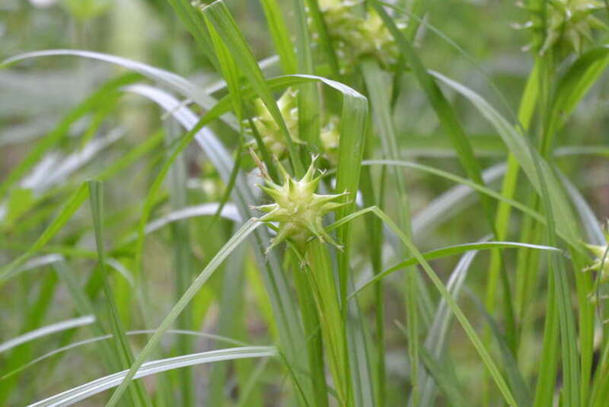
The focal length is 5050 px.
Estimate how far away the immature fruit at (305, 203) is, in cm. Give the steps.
Opposite edges: (317, 155), (318, 240)
True size ≈ 3.0 cm
Size in the image = √((318 − 317)² + (240 − 155)²) = 85 px
Depth = focal length × true size / size in the image = 5050 × 3.0 / 85 = 178.2 cm
